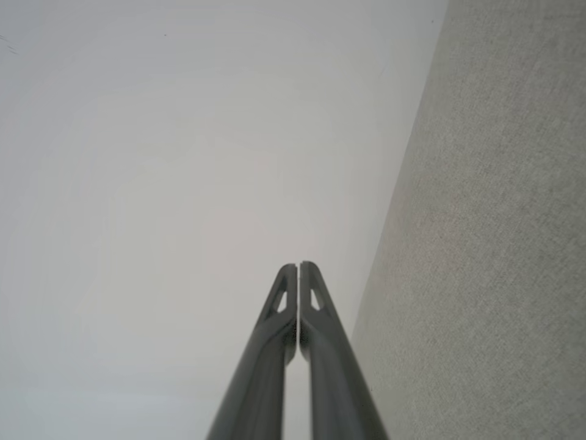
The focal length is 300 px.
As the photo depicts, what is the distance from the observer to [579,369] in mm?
139

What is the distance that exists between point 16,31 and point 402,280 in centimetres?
62.9

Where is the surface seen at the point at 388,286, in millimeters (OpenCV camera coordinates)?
(131, 91, 413)

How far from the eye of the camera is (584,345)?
0.138 m

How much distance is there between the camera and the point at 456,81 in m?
0.275

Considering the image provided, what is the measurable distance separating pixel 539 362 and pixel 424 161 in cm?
22.0

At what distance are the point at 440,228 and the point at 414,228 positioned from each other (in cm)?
5.9

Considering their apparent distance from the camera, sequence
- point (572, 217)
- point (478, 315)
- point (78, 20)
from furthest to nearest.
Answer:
point (78, 20) > point (478, 315) > point (572, 217)

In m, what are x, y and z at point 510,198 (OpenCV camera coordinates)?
(0.139, -0.014, 0.190)

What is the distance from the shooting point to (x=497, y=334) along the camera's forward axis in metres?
0.194

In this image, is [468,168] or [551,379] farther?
[468,168]

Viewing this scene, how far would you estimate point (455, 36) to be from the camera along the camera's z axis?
0.948ft

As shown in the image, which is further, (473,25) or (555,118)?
(473,25)

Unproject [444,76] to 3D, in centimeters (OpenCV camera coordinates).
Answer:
(15.5, -14.6, 30.2)

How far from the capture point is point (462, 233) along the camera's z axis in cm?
23.9

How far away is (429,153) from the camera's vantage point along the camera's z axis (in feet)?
1.043

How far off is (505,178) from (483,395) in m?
0.149

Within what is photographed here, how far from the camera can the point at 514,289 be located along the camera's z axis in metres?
0.182

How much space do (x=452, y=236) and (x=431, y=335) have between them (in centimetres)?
9.6

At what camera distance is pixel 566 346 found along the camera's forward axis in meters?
0.147

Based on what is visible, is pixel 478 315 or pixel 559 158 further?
pixel 478 315

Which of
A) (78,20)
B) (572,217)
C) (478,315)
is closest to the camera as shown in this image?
(572,217)

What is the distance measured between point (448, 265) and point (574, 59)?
0.538 ft
